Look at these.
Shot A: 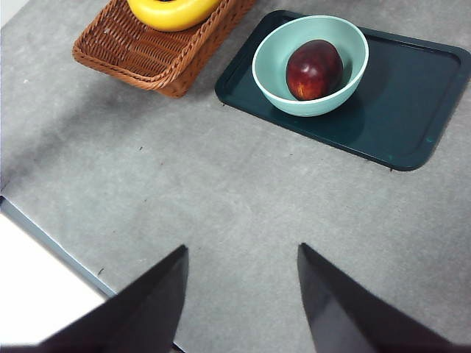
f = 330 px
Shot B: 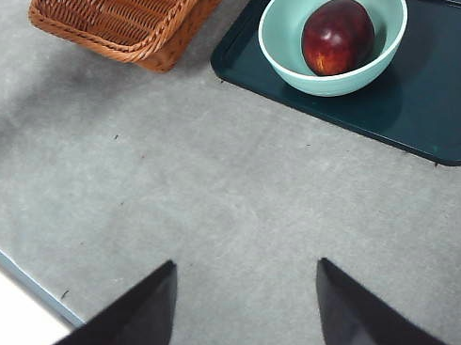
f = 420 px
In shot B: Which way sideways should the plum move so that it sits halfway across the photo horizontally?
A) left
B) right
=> A)
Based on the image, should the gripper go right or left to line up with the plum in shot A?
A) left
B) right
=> B)
